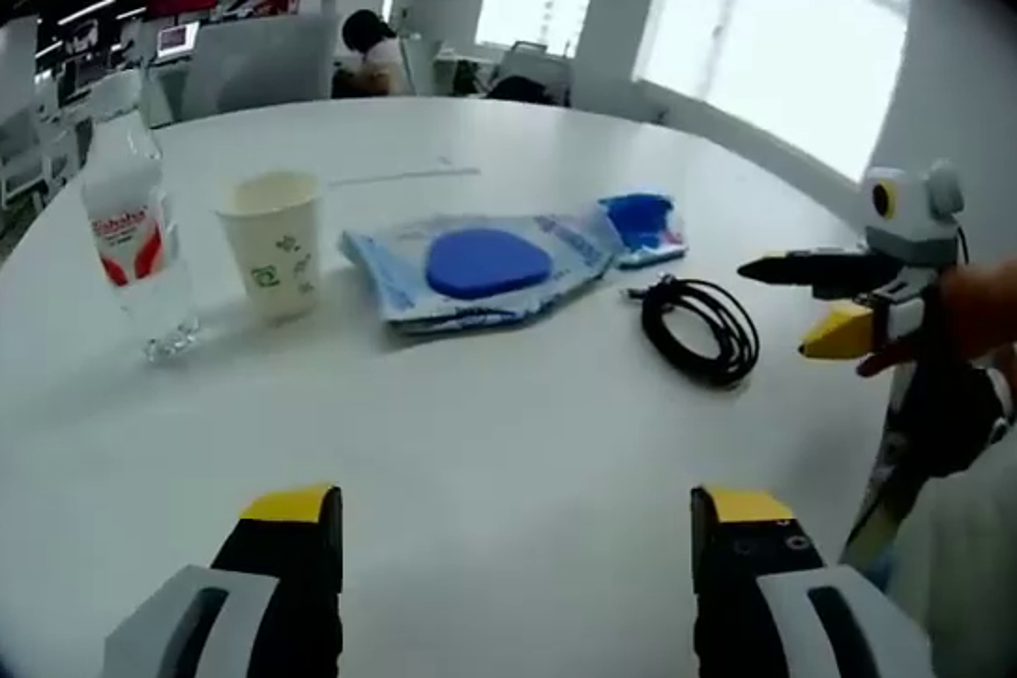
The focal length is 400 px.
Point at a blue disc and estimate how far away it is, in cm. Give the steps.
Location: (474, 265)
Edges: (427, 264), (551, 264)
Size in the image = 551 - 427 = 124 px
Real size ≈ 10.1 cm
Depth = focal length * real size / size in the image = 400 * 10.1 / 124 = 32.6 cm
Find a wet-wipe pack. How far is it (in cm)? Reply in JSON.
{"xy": [559, 251], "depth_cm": 35.3}
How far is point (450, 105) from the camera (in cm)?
80.0
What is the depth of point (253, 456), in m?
0.155
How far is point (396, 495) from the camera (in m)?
0.165
